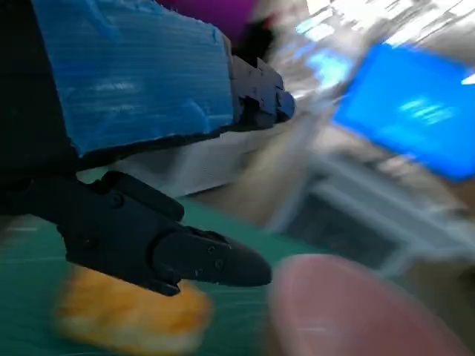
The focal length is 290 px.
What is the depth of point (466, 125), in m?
1.08
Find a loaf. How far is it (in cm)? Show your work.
Pixel: (130, 312)
Edges: (56, 304), (207, 324)
Apparent size = sqrt((207 - 56)^2 + (324 - 304)^2) = 152 px
Real size: about 13.0 cm
Distance = focal length * real size / apparent size = 290 * 13.0 / 152 = 24.8 cm
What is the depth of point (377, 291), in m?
0.33
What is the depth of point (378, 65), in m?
1.14
